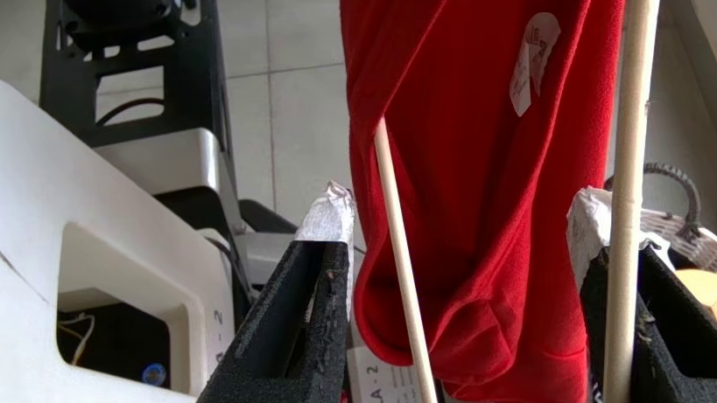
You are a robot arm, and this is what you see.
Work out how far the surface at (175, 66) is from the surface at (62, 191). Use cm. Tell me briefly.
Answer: Roughly 27.6 cm in a straight line.
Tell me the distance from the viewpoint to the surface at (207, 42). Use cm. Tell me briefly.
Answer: Somewhere near 51.0 cm.
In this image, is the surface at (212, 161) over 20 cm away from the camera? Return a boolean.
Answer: true
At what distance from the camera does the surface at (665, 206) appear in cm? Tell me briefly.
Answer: Looks like 97.3 cm.
